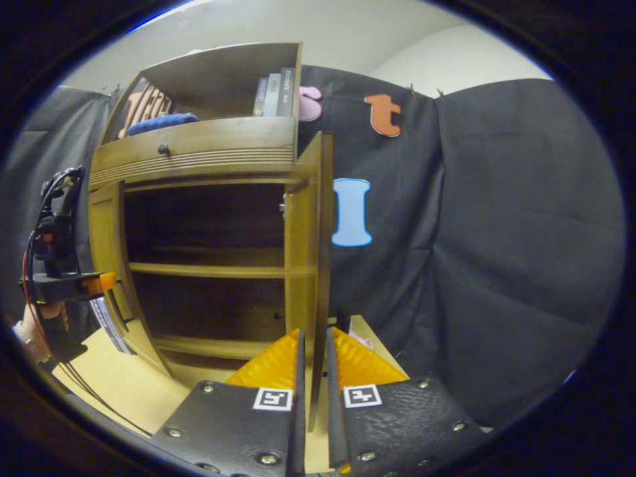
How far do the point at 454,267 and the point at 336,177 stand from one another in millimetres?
697

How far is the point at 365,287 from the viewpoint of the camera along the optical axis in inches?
36.25

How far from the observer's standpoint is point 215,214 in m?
0.643

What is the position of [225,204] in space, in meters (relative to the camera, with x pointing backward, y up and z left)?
(-0.638, 0.128, 0.301)

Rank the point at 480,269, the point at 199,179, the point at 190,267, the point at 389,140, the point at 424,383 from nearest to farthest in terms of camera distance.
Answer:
1. the point at 424,383
2. the point at 199,179
3. the point at 190,267
4. the point at 480,269
5. the point at 389,140

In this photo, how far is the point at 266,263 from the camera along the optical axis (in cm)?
49.1

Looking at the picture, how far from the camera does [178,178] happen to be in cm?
34.5

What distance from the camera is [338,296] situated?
2.979 ft

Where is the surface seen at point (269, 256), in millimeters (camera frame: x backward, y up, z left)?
(-548, -55, 129)

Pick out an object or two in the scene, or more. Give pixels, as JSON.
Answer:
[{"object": "counter", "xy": [130, 384]}]

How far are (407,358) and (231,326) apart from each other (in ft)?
3.381

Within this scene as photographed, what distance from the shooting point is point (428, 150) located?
86.1cm

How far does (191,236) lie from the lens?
642mm

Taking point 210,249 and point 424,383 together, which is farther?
point 210,249

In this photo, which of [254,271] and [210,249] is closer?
[254,271]

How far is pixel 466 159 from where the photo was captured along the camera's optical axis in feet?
2.394

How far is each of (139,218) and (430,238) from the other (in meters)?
1.224

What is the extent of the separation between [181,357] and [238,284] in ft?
1.274
